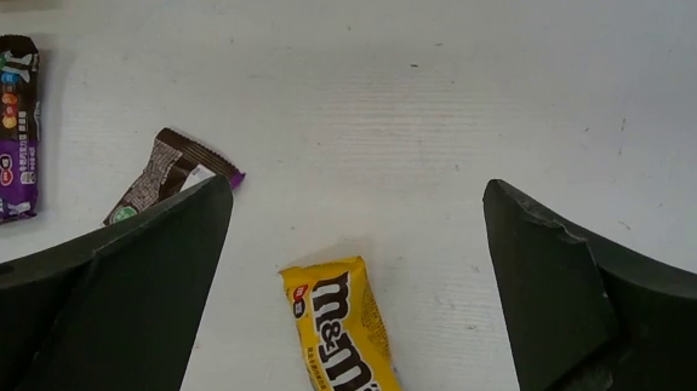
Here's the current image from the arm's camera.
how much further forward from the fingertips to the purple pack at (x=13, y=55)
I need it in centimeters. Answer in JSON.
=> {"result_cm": 15.9}
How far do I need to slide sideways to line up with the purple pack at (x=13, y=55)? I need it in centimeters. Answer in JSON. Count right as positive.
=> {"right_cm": -23.8}
